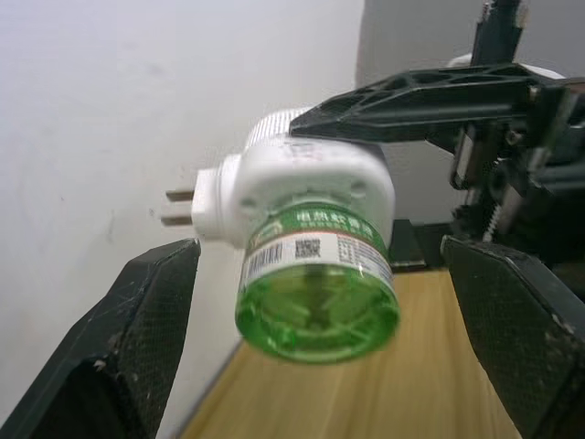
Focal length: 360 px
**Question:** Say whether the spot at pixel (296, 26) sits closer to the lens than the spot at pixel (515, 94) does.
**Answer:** no

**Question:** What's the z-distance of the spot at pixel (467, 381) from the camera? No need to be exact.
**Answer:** around 30 cm

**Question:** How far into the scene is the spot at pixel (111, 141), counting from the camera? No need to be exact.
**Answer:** around 16 cm

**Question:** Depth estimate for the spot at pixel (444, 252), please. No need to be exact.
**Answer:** around 10 cm

